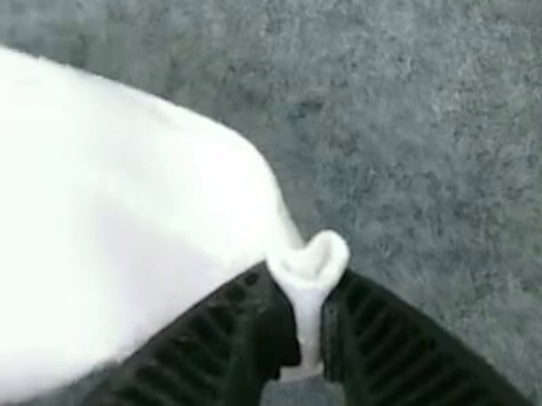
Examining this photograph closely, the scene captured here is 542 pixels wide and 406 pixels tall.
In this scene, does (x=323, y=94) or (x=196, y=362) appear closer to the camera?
(x=196, y=362)

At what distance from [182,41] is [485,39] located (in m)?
0.078

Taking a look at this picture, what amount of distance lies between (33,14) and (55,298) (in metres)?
0.069

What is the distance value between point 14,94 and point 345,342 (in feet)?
0.269

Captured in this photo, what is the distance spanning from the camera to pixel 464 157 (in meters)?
0.189

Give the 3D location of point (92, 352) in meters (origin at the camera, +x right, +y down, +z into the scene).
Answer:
(-0.033, 0.028, 0.151)

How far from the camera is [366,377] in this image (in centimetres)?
10.7

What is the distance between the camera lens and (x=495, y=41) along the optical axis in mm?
197

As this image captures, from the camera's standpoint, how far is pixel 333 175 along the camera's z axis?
18.3 centimetres

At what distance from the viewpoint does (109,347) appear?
0.497 feet

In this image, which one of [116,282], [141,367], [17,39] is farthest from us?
[17,39]

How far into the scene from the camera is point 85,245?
0.498 feet

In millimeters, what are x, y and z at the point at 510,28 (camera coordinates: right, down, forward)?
(64, -47, 199)

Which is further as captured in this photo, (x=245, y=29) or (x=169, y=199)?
(x=245, y=29)

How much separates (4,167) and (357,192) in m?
0.077

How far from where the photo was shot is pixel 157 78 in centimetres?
18.1

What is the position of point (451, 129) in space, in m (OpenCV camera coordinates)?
(0.045, -0.018, 0.190)

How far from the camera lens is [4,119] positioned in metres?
0.153

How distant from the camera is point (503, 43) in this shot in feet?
0.648

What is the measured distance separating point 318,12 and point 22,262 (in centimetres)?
9.2

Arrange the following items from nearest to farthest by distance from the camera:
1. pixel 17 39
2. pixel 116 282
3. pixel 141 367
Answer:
pixel 141 367 → pixel 116 282 → pixel 17 39

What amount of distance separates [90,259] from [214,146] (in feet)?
0.104

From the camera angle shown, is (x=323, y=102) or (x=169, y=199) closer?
(x=169, y=199)
